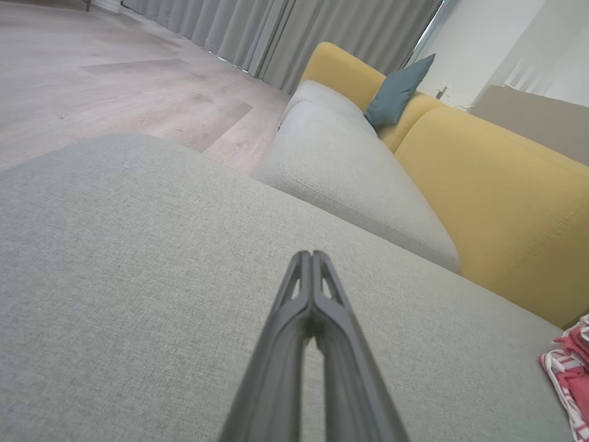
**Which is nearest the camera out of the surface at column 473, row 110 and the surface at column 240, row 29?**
The surface at column 473, row 110.

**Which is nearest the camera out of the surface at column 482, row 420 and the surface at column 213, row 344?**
The surface at column 213, row 344.

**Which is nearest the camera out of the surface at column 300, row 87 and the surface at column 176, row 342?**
The surface at column 176, row 342.

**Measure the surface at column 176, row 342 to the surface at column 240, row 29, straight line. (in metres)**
About 3.76 m.

